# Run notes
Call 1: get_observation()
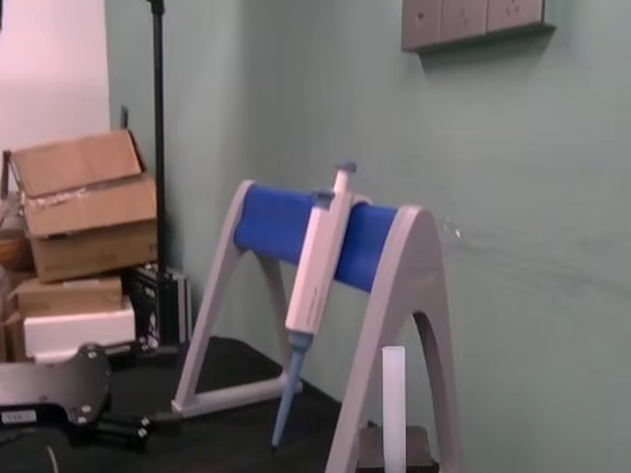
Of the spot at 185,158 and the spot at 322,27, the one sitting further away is the spot at 185,158.
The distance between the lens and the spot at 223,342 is 34.1 inches.
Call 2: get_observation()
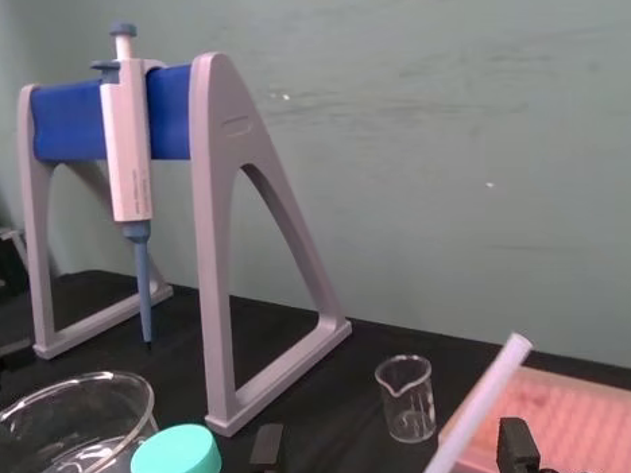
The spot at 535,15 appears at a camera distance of 22.3 inches.
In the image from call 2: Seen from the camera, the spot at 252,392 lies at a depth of 17.1 inches.
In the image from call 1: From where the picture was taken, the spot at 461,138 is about 31.9 inches away.
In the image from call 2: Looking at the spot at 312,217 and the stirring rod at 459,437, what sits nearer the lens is the stirring rod at 459,437.
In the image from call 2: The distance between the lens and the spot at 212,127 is 14.8 inches.
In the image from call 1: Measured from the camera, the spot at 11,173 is 76.2 inches away.
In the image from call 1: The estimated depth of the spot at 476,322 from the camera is 31.7 inches.
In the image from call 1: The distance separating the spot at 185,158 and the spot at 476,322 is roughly 47.5 inches.
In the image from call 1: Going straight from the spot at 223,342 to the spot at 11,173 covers 57.2 inches.
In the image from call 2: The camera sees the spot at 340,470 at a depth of 14.1 inches.
